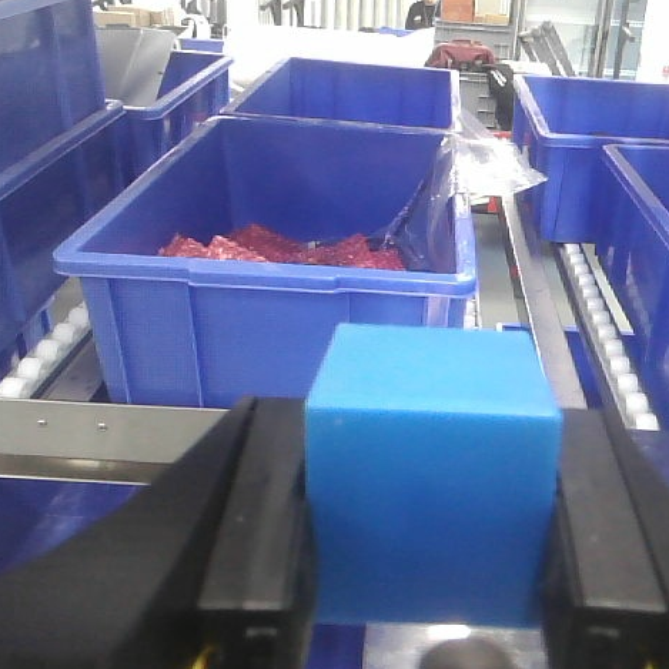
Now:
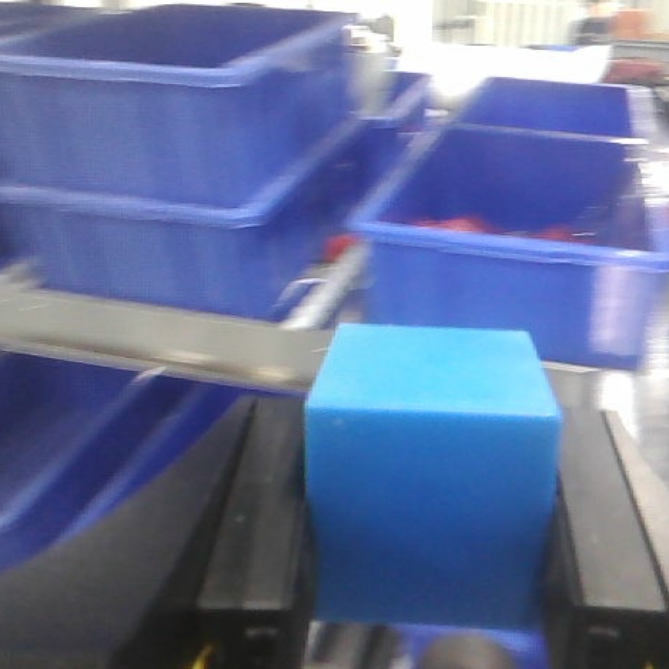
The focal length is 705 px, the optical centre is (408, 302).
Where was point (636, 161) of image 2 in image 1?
[447, 155]
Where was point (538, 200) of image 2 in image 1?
[344, 201]
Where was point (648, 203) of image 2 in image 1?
[455, 206]
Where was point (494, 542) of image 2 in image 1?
moved
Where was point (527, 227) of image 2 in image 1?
[334, 232]
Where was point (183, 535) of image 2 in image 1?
on the gripper
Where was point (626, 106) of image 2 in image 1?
[441, 92]
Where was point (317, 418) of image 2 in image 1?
moved
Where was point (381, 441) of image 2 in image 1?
moved
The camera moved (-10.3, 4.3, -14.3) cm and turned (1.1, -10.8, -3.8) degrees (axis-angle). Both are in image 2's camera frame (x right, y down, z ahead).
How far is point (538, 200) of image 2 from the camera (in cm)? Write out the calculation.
In image 1: (344, 201)
Lens distortion: small
Corrected for the turn = (344, 201) rotated by (-1.1, 10.8, 3.8) degrees = (484, 215)
Parallax in x = 484 - 538 = -54 px
Pixels from centre = 484 - 408 = 76 px
Depth = (focal length × move right - pixels from centre × move ahead) / parallax = (705 × (-10.3) - 76 × (-14.3)) / (-54) = (-7261.5 - (-1086.8)) / (-54) = -6174.7 / (-54) = 114.3 cm
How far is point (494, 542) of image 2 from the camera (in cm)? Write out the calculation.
In image 1: it moved, so can't triangulate
Estimated depth ≈ 10.0 cm
